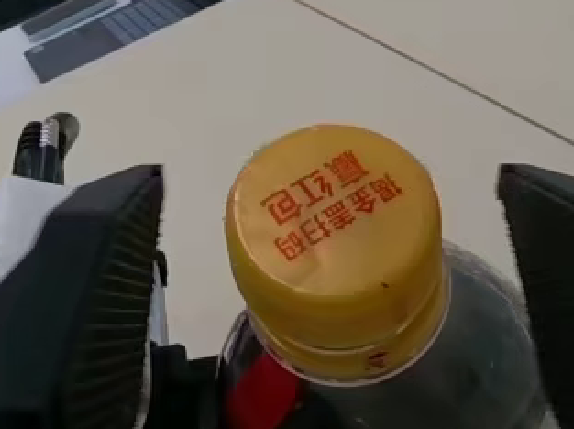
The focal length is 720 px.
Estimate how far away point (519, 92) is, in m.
0.376
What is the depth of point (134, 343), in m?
0.088
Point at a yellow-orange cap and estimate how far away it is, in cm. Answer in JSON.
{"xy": [332, 209], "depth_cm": 9.2}
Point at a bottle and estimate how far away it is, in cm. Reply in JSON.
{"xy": [382, 389], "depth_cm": 10.9}
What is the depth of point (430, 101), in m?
0.392
